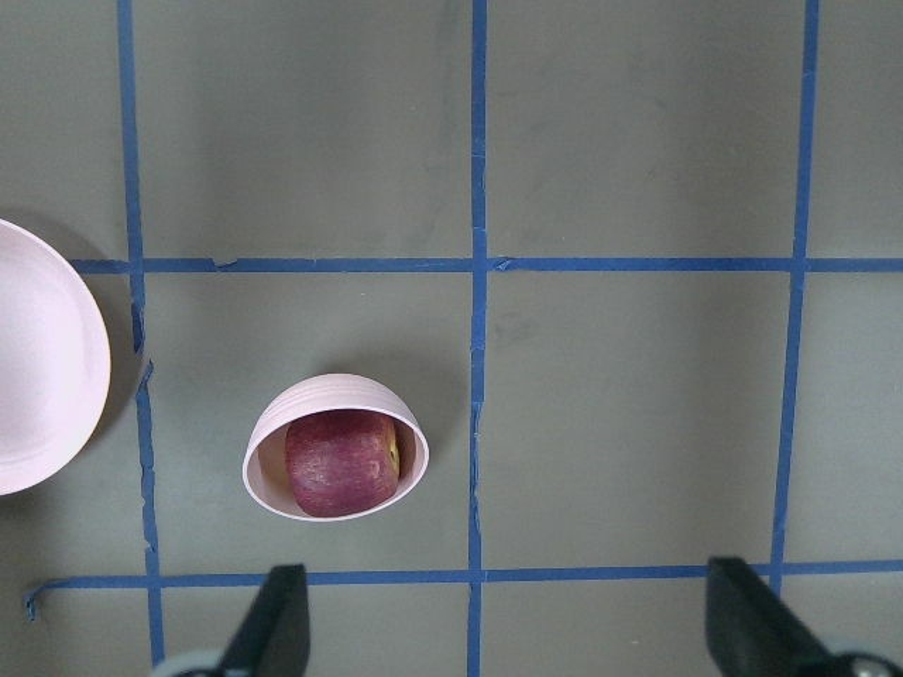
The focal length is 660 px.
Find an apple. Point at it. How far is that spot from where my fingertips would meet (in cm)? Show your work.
Where the fingertips would meet: at (503, 576), depth ≈ 16.0 cm
Apple: at (343, 450), depth ≈ 41.8 cm
Ahead = object depth - fingertip depth = 41.8 - 16.0 = 25.8 cm
Right of the fingertips ≈ -8.2 cm
Down from the fingertips ≈ 1.2 cm
Straight-line distance = sqrt(ahead^2 + right^2 + down^2) = sqrt(25.8^2 + (-8.2)^2 + 1.2^2) = 27.1 cm
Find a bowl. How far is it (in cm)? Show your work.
Position in the image: (54, 344)
Edge pixels: (55, 250), (55, 473)
Apparent span = 473 - 250 = 223 px
Actual span ≈ 15.5 cm
Distance from the camera = focal length * actual span / apparent span = 660 * 15.5 / 223 = 45.9 cm
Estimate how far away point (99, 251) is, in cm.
46.5
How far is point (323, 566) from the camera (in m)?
0.503
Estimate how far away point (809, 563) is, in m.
0.518
